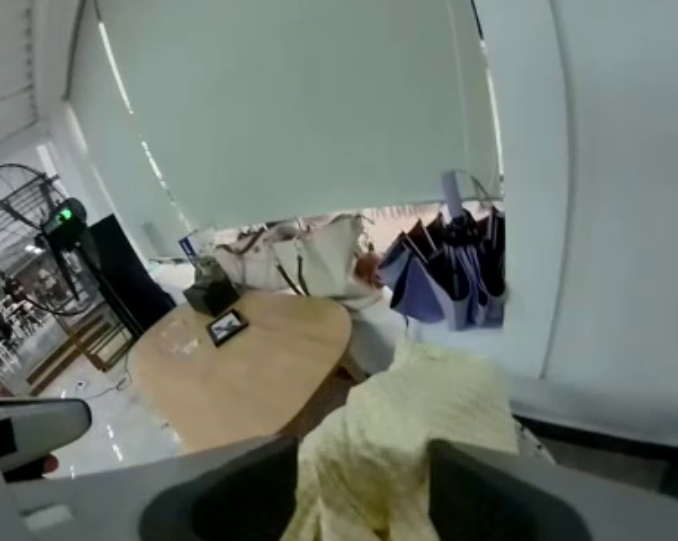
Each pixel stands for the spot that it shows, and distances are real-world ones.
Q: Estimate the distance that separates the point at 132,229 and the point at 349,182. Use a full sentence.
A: Measured point to point, the point at 132,229 and the point at 349,182 are 282.9 cm apart.
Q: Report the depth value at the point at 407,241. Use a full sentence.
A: In this image, the depth of the point at 407,241 is roughly 65.0 cm.
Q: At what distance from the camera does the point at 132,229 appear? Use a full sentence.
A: The distance from the camera to the point at 132,229 is 254.0 cm.
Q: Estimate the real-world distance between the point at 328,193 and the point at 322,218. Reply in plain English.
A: Straight-line distance, the point at 328,193 to the point at 322,218: 10.0 cm.
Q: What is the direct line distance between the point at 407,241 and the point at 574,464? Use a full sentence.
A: The 3D distance between the point at 407,241 and the point at 574,464 comes to 76.5 cm.
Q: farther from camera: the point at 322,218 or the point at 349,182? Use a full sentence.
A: Seen from the camera, of the point at 322,218 and the point at 349,182 the further one is the point at 322,218.
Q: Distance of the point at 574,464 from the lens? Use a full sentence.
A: The camera sees the point at 574,464 at a depth of 46.4 cm.
